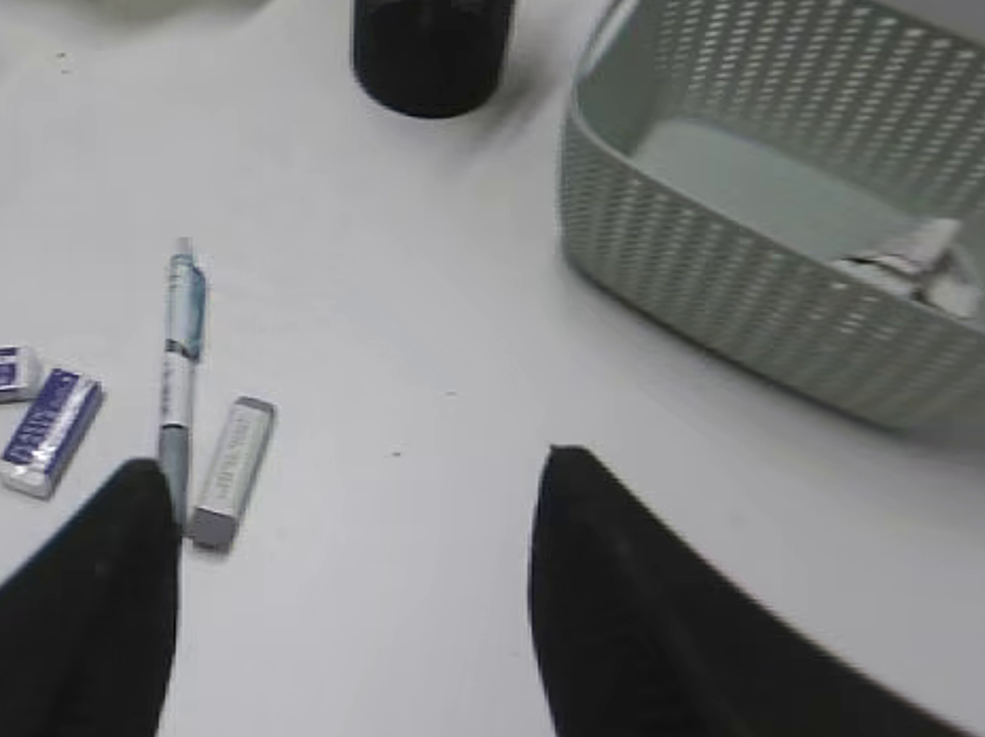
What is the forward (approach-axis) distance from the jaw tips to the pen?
30.8cm
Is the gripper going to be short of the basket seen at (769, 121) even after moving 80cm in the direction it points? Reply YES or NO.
NO
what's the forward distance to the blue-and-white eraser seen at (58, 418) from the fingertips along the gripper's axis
24.1cm
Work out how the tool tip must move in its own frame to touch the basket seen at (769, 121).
19.6cm right / 4.5cm down / 37.4cm forward
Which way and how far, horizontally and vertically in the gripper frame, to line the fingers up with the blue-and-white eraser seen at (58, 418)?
10.9cm left / 12.2cm down
